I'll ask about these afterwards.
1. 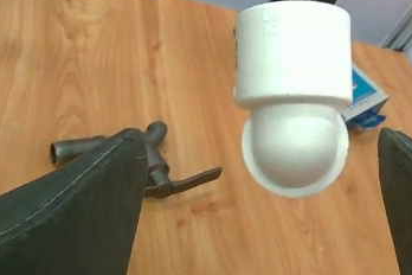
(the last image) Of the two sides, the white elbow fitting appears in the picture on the right.
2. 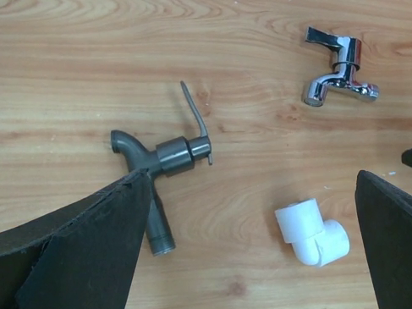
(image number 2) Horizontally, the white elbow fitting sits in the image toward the right.
